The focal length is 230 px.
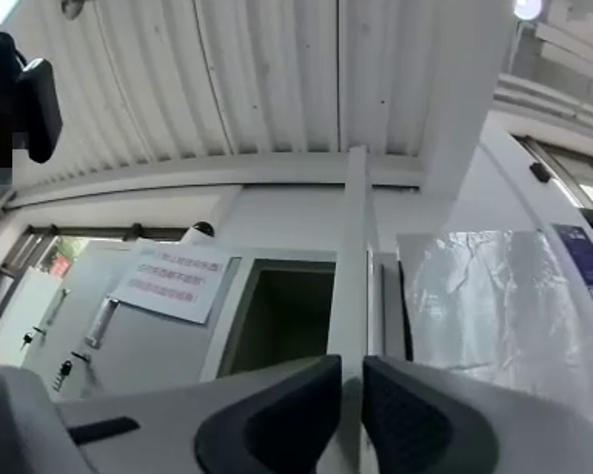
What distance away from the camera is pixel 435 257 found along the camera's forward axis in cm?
46.5

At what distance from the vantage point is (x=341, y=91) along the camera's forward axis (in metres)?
1.15

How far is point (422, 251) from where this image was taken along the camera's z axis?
18.97 inches

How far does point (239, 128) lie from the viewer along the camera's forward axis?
1.46 m

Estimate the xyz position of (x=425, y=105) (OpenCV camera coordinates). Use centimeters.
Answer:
(68.9, -75.8, 107.8)

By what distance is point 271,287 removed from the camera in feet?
1.73

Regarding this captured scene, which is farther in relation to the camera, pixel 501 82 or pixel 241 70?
pixel 501 82

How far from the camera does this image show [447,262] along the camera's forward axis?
44.9 cm

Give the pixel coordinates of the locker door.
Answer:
(353,259)

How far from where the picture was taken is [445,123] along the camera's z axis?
2.985ft

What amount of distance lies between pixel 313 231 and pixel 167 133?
1.30m

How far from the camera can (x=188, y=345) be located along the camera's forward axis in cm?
37.8

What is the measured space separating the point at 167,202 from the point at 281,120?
97.3 cm

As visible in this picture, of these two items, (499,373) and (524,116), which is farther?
(524,116)

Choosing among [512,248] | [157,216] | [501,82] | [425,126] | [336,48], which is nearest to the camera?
[512,248]

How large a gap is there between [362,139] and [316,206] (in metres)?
0.52

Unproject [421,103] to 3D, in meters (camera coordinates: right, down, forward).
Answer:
(0.660, -0.762, 1.079)

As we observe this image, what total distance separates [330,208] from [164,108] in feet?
4.28
